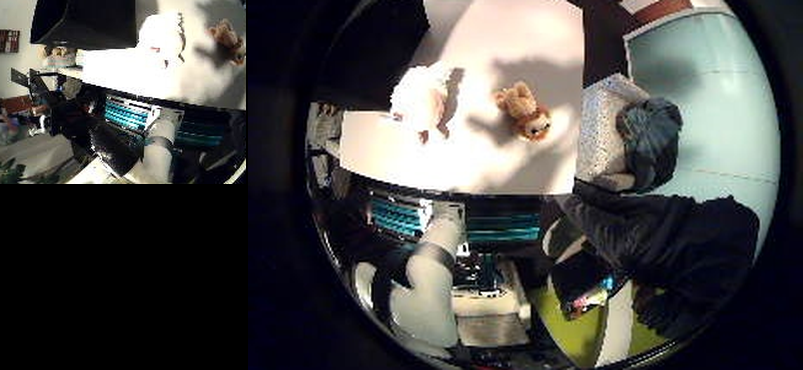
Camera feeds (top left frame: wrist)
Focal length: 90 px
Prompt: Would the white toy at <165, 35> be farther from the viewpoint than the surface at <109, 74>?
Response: Nope.

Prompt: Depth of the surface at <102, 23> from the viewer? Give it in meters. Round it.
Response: It's about 0.15 meters away.

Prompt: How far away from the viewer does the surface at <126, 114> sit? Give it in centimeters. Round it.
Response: 47 centimeters.

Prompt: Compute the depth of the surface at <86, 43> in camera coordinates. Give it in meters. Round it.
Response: 0.24 meters from the camera.

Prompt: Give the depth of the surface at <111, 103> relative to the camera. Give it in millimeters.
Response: Depth: 500 millimeters.

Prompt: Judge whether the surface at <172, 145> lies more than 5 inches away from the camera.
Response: Yep.

